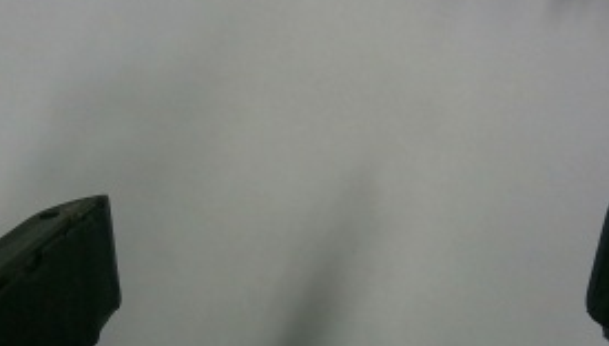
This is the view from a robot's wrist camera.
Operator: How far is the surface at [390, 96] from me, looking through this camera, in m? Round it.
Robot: ~0.21 metres
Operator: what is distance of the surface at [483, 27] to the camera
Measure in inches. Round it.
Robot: ~9 inches
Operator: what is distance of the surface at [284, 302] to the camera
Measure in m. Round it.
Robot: ~0.17 metres
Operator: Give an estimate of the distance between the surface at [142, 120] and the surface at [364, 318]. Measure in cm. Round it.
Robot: ~11 centimetres
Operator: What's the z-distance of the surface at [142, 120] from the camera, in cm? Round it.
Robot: ~19 centimetres
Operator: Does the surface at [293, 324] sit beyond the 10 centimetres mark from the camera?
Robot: yes
